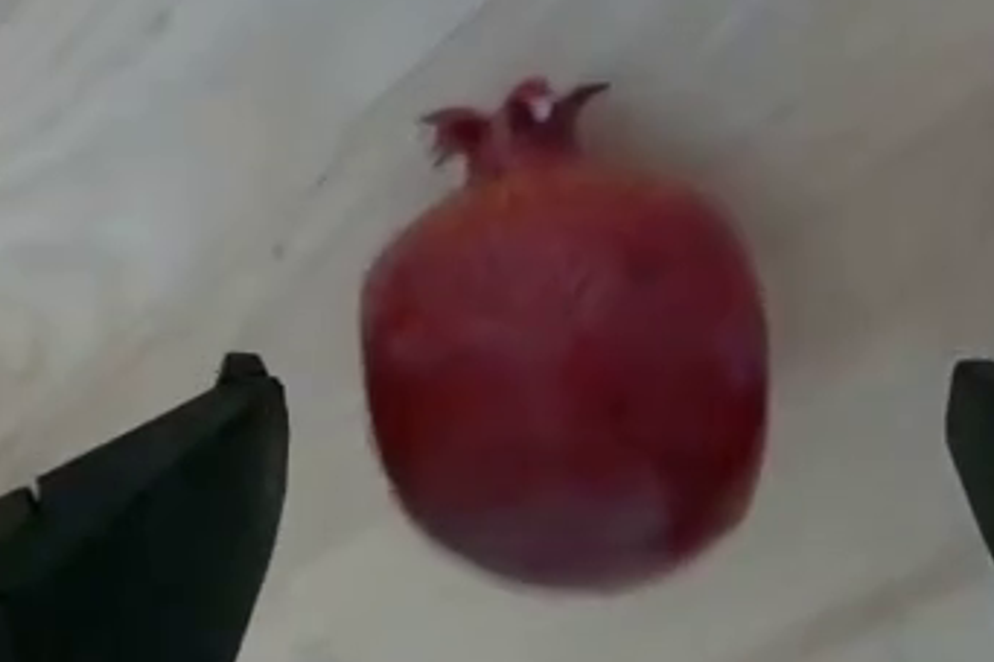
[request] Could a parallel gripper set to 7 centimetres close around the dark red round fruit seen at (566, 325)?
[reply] yes
